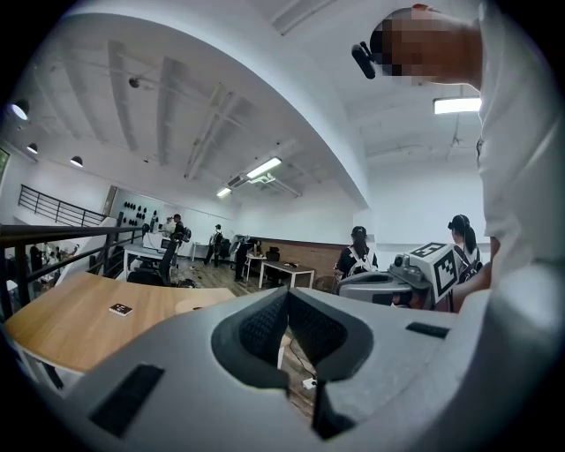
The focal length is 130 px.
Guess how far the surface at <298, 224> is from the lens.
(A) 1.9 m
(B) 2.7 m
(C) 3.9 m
C
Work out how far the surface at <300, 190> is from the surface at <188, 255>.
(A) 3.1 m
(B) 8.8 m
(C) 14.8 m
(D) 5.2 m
D
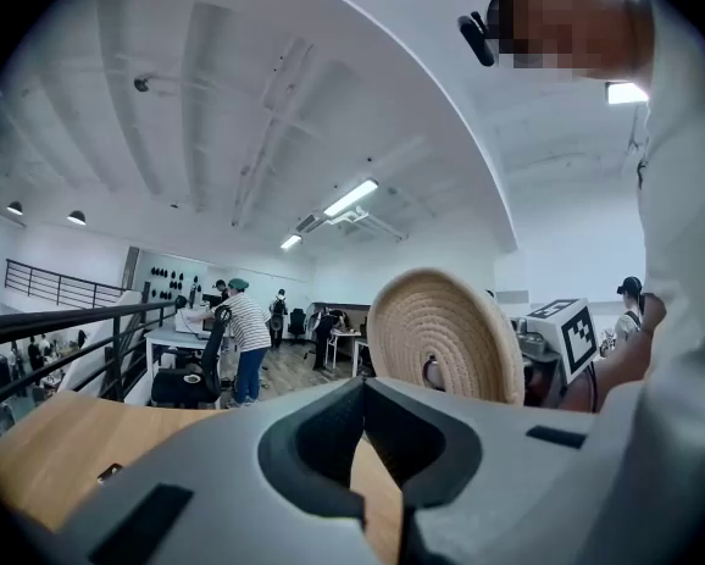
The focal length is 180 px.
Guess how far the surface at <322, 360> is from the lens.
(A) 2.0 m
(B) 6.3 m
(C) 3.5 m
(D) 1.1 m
C
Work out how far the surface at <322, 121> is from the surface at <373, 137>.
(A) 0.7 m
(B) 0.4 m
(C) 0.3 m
A
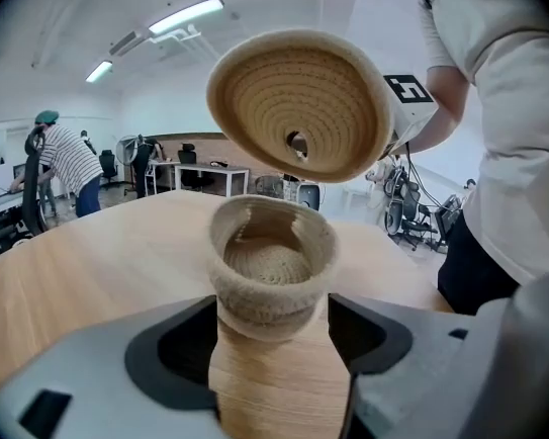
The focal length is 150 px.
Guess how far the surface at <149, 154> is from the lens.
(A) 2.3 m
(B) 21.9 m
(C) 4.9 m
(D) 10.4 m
A
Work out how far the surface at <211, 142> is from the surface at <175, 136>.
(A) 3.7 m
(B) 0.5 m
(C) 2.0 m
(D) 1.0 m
D
